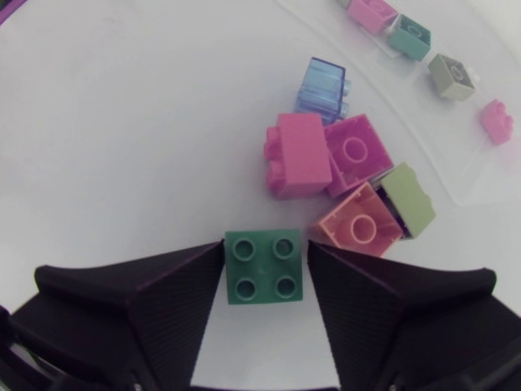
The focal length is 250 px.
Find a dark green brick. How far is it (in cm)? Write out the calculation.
Location: (263, 267)
Endpoints: (225, 268), (301, 265)
Apparent size = sqrt((301 - 225)^2 + (268 - 265)^2) = 76 px
True size ≈ 3.1 cm
Depth = focal length * true size / apparent size = 250 * 3.1 / 76 = 10.2 cm
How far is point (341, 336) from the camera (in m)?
0.08
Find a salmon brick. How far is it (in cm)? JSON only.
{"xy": [357, 222], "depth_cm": 10.7}
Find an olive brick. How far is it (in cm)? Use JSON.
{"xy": [409, 198], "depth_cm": 10.0}
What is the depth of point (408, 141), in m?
0.14
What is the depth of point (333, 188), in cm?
11.5
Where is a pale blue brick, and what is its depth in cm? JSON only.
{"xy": [321, 87], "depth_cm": 11.3}
